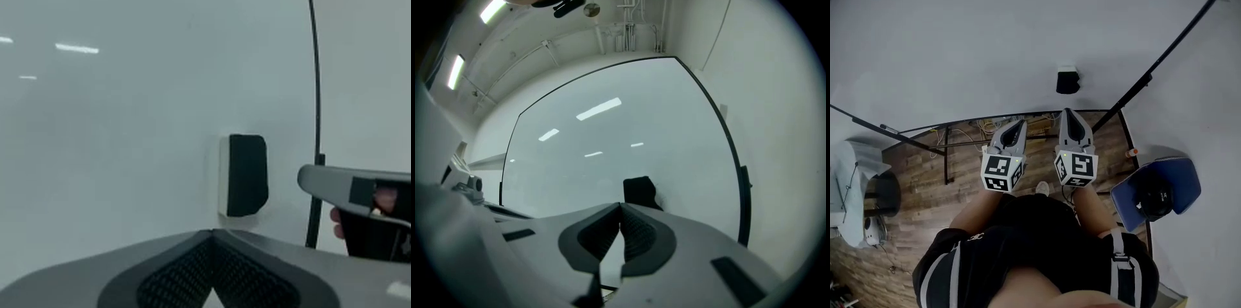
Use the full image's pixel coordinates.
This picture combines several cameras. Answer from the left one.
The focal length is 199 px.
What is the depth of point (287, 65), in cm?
38.7
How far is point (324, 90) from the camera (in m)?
1.010
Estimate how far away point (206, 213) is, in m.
0.254
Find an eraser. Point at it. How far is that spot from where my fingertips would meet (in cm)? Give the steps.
Where the fingertips would meet: pixel (229, 227), depth ~ 11.0 cm
Eraser: pixel (246, 175), depth ~ 25.3 cm
Forward = object depth - fingertip depth = 25.3 - 11.0 = 14.3 cm
Right of the fingertips ~ 3.1 cm
Down from the fingertips ~ -0.2 cm
Distance = sqrt(forward**2 + right**2 + down**2) = sqrt(14.3**2 + 3.1**2 + (-0.2)**2) = 14.6 cm
